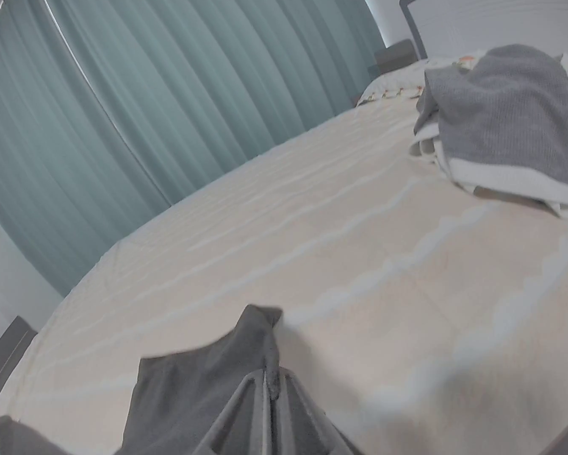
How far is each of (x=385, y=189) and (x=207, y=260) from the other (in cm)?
24.8

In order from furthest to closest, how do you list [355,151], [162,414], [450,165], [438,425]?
[355,151] > [450,165] > [162,414] > [438,425]

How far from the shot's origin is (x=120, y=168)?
48.16 inches

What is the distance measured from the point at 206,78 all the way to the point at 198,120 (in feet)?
0.83

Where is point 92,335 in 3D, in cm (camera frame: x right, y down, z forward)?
(-33.1, 17.6, 26.5)

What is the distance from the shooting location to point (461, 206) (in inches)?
6.54

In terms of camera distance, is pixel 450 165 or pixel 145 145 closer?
pixel 450 165

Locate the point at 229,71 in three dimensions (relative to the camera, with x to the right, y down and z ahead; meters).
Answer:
(-0.294, -0.905, 1.118)

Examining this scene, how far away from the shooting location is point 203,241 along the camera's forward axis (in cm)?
37.3

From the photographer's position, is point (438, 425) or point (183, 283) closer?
point (438, 425)

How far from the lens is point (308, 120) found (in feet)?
4.31

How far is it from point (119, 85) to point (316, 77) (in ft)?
3.89

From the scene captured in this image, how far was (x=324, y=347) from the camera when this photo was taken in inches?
4.72

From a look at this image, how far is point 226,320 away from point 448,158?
0.889 feet

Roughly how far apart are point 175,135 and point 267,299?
4.496ft

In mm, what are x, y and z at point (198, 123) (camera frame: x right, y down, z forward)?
(-495, -634, 1211)

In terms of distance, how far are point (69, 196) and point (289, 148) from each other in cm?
166.3

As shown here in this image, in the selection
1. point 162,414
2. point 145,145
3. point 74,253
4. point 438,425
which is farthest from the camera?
point 74,253

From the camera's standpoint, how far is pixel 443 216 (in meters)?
0.17

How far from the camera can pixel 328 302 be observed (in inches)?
5.85

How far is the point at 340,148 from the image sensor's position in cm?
48.2

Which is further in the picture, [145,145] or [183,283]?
[145,145]

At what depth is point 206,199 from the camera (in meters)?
0.73
